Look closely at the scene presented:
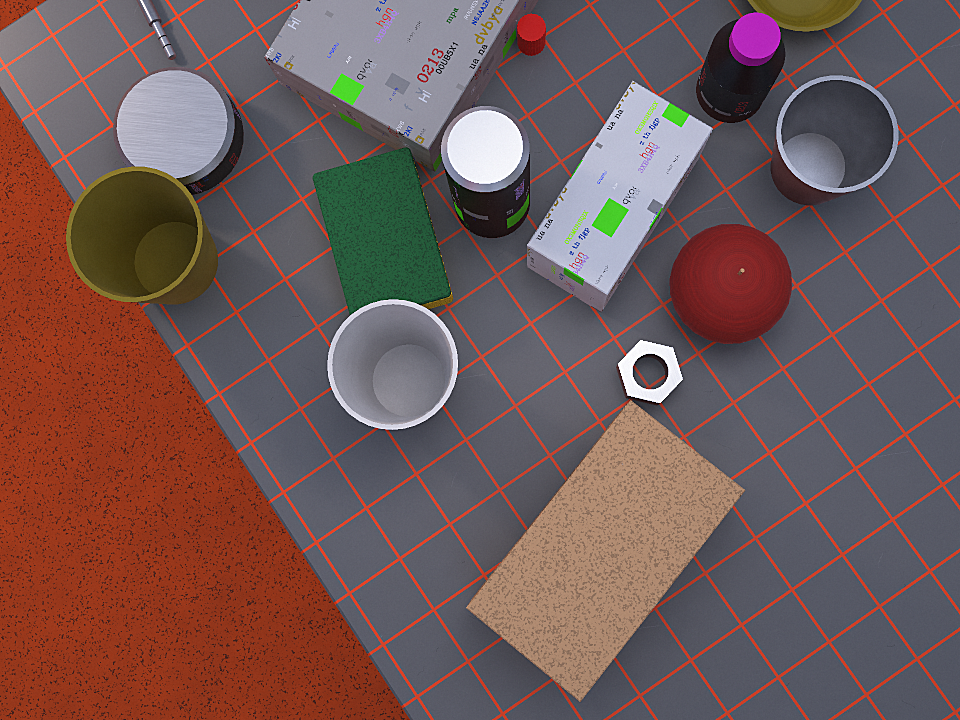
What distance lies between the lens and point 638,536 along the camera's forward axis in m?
0.736

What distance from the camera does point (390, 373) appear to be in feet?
2.748

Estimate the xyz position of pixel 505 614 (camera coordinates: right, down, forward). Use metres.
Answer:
(0.015, 0.154, 0.734)

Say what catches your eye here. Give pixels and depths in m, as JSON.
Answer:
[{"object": "bottle", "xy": [740, 68], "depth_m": 0.772}, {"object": "sponge", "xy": [382, 232], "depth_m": 0.822}]

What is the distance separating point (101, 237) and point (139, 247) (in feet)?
0.161

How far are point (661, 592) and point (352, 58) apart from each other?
40.2 centimetres

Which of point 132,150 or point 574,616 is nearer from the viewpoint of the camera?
point 574,616

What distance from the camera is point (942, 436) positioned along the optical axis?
2.691 ft

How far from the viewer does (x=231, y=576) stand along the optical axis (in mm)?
1442

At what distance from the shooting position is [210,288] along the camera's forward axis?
85.4cm

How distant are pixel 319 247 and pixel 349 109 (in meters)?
0.099

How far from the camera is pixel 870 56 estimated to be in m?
0.853

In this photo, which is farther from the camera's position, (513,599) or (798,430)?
(798,430)

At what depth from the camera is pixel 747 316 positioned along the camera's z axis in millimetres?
771

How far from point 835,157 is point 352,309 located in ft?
1.149

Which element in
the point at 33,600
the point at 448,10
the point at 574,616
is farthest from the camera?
the point at 33,600

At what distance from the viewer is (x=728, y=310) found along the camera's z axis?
0.769m

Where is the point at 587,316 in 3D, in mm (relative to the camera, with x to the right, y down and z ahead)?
(74, -30, 840)
